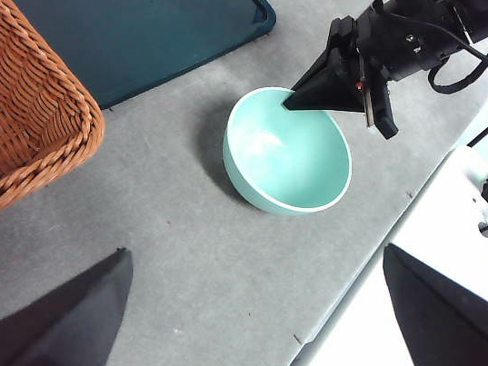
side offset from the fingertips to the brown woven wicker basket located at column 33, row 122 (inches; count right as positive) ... -6.5
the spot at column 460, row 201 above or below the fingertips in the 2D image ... above
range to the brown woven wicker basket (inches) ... 11.9
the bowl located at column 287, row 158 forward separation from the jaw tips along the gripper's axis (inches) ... 11.3
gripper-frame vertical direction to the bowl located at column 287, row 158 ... down
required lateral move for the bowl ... right
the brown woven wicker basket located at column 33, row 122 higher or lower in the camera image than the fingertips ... higher
